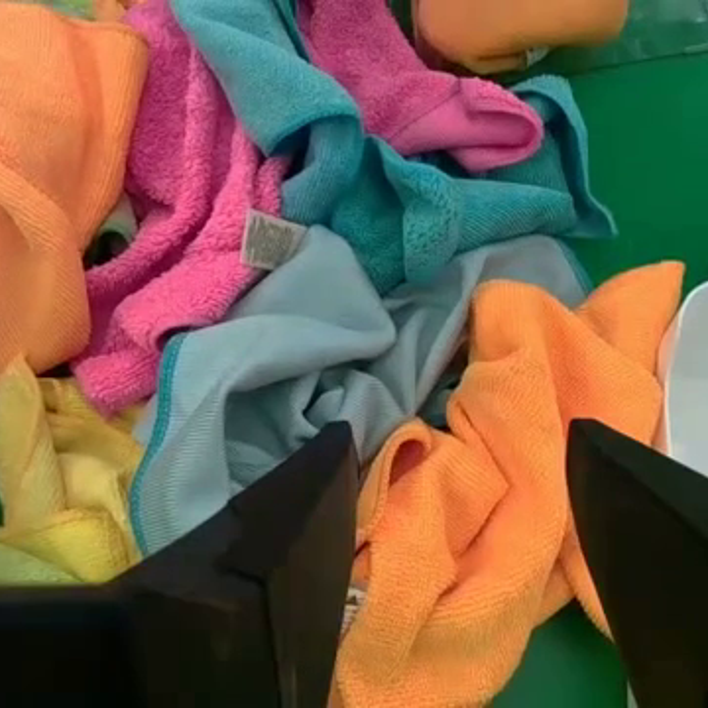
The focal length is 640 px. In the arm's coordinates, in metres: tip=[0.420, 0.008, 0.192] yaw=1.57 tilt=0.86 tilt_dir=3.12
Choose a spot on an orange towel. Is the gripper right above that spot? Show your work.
Orange towel: pixel (471, 567)
Going straight down, the gripper lands at: (418, 578)
Gap right in the picture ~ 0.020 m
Gap up in the picture ~ 0.006 m
Picture right, in the arm's axes = (cos(yaw), sin(yaw)) = (cos(1.57), sin(1.57)) = (0.001, 1.000)
Picture up, in the arm's axes = (-sin(yaw), cos(yaw)) = (-1.000, 0.001)
Move = gap right * picture right + gap up * picture up = 0.020 * (0.001, 1.000) + 0.006 * (-1.000, 0.001) = (-0.006, 0.020) m
New position = tip + move = (0.420, 0.008) + (-0.006, 0.020) = (0.414, 0.028) m
Distance to move = sqrt((-0.006)**2 + 0.020**2) = 0.021 m
Lined up (within 0.02 m)? 0.021 >= 0.02, so no
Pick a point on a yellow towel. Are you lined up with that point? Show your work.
Yellow towel: pixel (65, 453)
Going straight down, the gripper lands at: (418, 578)
Gap right in the picture ~ -0.151 m
Gap up in the picture ~ 0.056 m
Picture right, in the arm's axes = (cos(yaw), sin(yaw)) = (cos(1.57), sin(1.57)) = (0.001, 1.000)
Picture up, in the arm's axes = (-sin(yaw), cos(yaw)) = (-1.000, 0.001)
Move = gap right * picture right + gap up * picture up = -0.151 * (0.001, 1.000) + 0.056 * (-1.000, 0.001) = (-0.056, -0.151) m
New position = tip + move = (0.420, 0.008) + (-0.056, -0.151) = (0.364, -0.143) m
Distance to move = sqrt((-0.056)**2 + (-0.151)**2) = 0.161 m
Lined up (within 0.02 m)? 0.161 >= 0.02, so no
